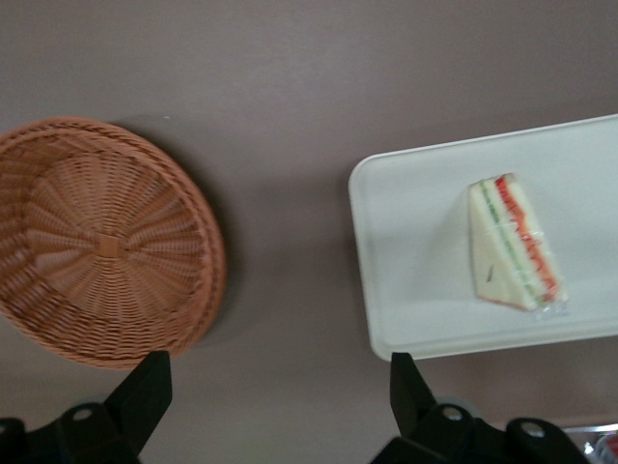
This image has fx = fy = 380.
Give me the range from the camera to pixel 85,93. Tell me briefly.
Somewhere near 0.41 m.
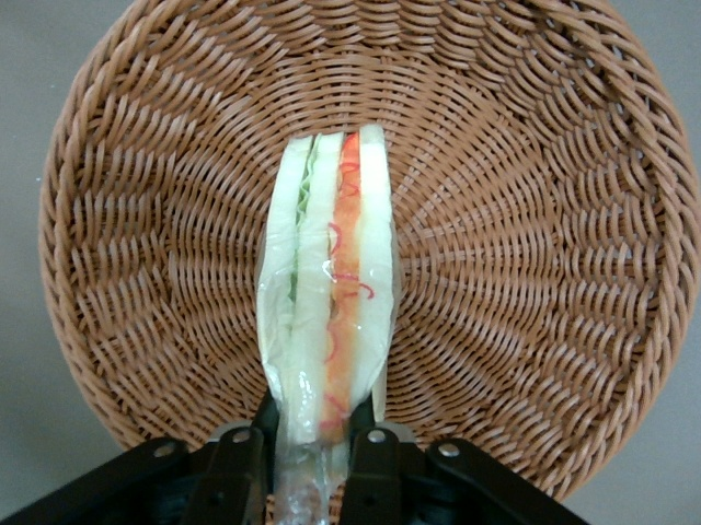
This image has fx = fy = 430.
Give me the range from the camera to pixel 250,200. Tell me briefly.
Somewhere near 0.23 m.
